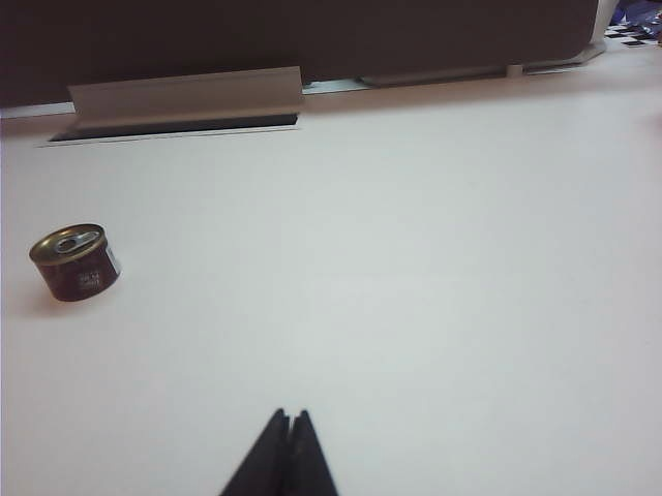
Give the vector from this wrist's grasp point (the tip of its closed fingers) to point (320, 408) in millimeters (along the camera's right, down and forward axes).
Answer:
(0, 52, 163)

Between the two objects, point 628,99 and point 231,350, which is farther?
point 628,99

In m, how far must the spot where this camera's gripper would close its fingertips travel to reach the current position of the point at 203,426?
0.184

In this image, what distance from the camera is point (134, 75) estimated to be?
754 mm

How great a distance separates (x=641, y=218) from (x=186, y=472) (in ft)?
1.229

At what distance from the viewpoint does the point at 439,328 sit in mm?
300

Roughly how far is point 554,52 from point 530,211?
1.302 ft

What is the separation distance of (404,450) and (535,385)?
0.082 m

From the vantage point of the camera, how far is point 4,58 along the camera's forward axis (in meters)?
0.759

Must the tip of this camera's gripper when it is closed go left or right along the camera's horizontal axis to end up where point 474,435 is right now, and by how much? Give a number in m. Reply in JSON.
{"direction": "right", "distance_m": 0.078}

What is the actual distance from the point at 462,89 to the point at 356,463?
0.605 meters

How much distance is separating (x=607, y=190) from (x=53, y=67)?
0.811 metres

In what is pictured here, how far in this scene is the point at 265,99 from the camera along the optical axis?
2.376 ft

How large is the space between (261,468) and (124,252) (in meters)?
0.379

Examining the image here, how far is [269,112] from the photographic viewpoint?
0.711m

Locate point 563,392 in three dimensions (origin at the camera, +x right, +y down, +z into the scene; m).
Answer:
(0.121, 0.078, 0.252)

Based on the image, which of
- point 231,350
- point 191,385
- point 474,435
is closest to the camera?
point 474,435

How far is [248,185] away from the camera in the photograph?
0.505 m

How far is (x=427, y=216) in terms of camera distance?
414mm

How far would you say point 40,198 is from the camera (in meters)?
0.530

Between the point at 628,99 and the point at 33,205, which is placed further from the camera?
the point at 628,99

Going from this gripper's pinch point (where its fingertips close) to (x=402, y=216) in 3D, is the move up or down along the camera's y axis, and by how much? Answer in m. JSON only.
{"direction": "up", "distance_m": 0.064}

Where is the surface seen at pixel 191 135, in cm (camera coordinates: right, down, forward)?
(-20.2, -15.4, 65.6)

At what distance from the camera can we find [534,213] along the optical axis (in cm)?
40.0

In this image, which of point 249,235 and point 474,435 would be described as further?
point 249,235

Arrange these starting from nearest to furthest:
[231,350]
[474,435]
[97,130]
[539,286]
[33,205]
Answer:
1. [474,435]
2. [231,350]
3. [539,286]
4. [33,205]
5. [97,130]

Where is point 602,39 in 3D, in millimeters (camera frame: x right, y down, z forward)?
(480, -374, 852)
